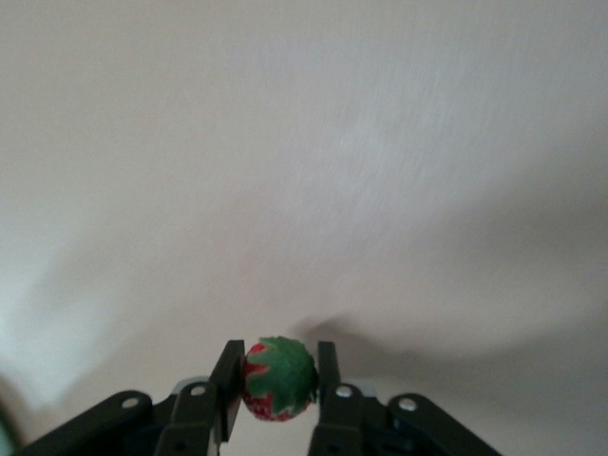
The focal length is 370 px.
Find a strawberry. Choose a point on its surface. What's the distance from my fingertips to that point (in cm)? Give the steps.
Where the fingertips would meet: at (282, 363), depth ~ 16.4 cm
Strawberry: at (279, 385), depth ~ 13.4 cm
Forward = object depth - fingertip depth = 13.4 - 16.4 = -3.0 cm
Right of the fingertips ~ 0.1 cm
Down from the fingertips ~ -0.3 cm
Distance = sqrt(forward**2 + right**2 + down**2) = sqrt((-3.0)**2 + 0.1**2 + (-0.3)**2) = 3.0 cm
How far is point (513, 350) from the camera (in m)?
0.13
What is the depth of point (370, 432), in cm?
10.5
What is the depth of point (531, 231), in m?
0.12
